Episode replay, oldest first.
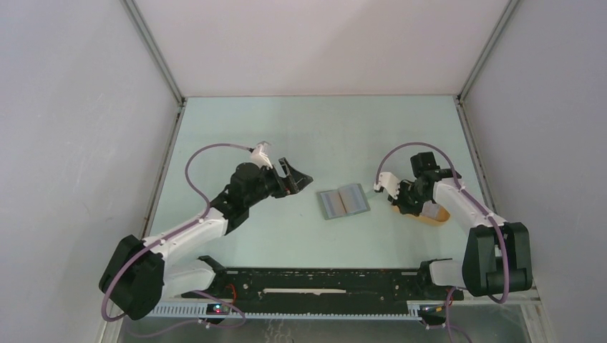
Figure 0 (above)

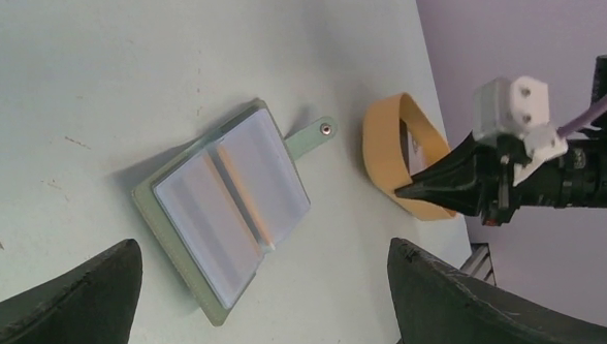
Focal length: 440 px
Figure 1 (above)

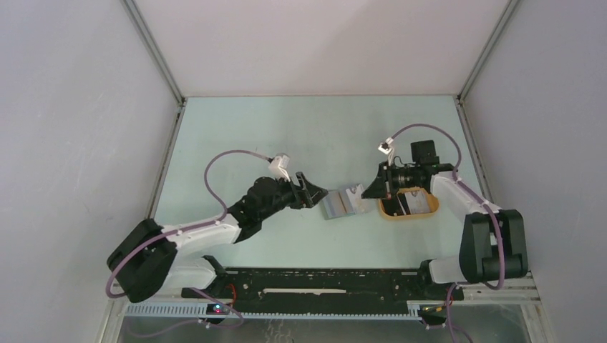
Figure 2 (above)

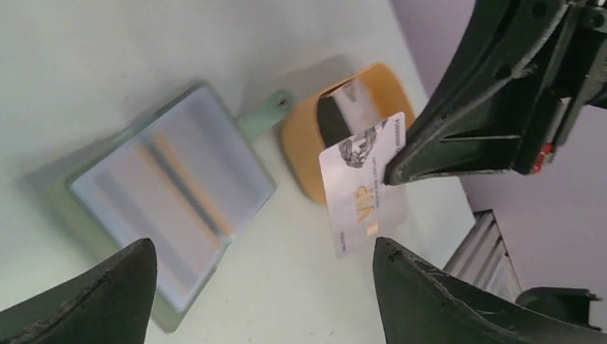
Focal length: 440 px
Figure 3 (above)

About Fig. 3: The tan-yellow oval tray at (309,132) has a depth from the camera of 36.5 cm.
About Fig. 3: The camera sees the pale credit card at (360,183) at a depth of 24.9 cm.
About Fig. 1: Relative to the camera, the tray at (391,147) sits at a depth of 44.2 cm.
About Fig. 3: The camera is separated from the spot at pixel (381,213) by 27.0 cm.
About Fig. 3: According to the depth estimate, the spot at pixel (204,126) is 30.8 cm from the camera.
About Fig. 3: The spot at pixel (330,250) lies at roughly 40.0 cm from the camera.
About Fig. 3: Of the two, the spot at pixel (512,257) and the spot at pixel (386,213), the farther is the spot at pixel (512,257).
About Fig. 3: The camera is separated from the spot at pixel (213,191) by 29.8 cm.
